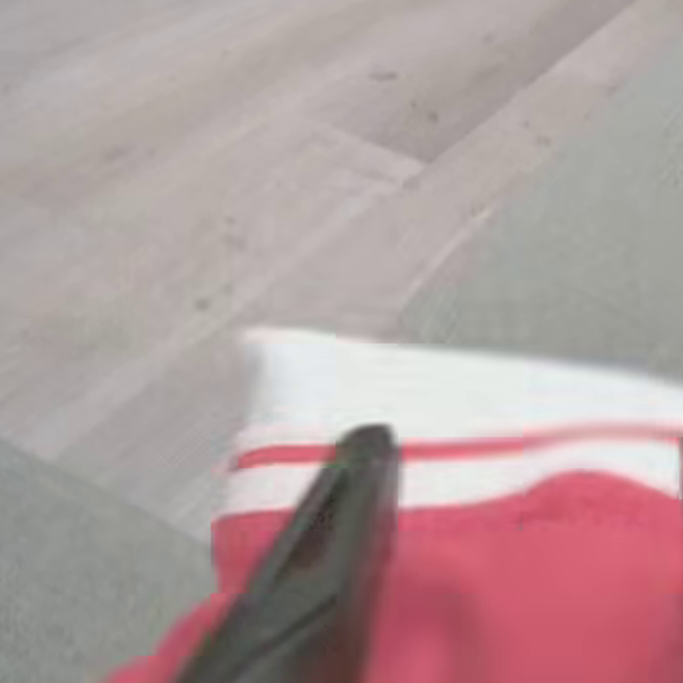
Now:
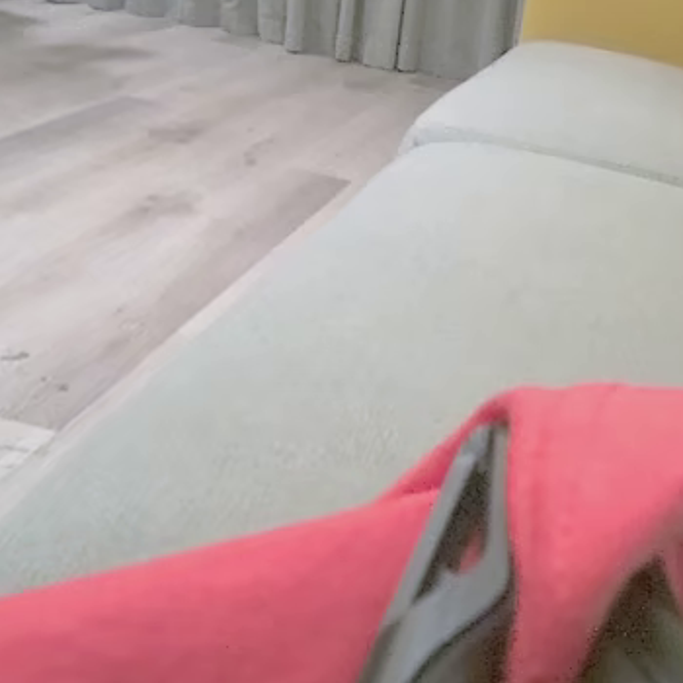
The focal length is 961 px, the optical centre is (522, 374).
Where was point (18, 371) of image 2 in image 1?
[386, 93]
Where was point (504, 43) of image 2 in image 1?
out of view
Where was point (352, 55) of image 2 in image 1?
out of view
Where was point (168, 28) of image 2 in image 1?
out of view
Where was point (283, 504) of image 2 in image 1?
out of view
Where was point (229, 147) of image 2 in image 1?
out of view
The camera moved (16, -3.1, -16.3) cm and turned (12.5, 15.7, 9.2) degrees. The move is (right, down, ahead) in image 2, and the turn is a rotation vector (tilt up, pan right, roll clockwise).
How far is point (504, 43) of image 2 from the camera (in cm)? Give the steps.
Match in image 1: out of view, so can't triangulate
Depth ~ 337.6 cm
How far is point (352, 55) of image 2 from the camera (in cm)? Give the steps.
Match in image 1: out of view, so can't triangulate
Depth ~ 344.4 cm
